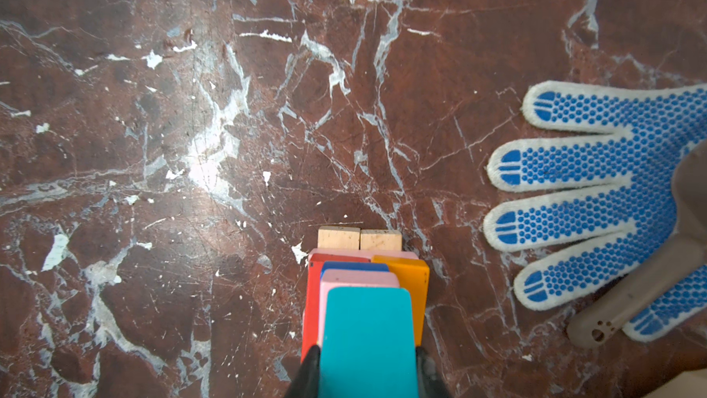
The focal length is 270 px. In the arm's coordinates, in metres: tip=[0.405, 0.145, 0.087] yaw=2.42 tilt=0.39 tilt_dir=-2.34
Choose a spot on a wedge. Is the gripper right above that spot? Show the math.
Wedge: pixel (367, 319)
Going straight down, the gripper lands at: (360, 358)
Offset right in the image: about 0.003 m
Offset up in the image: about 0.015 m
Image right, in the arm's axes = (cos(yaw), sin(yaw)) = (cos(2.42), sin(2.42)) = (-0.751, 0.661)
Image up, in the arm's axes = (-sin(yaw), cos(yaw)) = (-0.661, -0.751)
Move = offset right * image right + offset up * image up = 0.003 * (-0.751, 0.661) + 0.015 * (-0.661, -0.751) = (-0.012, -0.009) m
Target = tip + move = (0.405, 0.145) + (-0.012, -0.009) = (0.393, 0.136) m
Length of the move = sqrt((-0.012)^2 + (-0.009)^2) = 0.015 m
Lined up (within 0.02 m)? 0.015 < 0.02, so yes
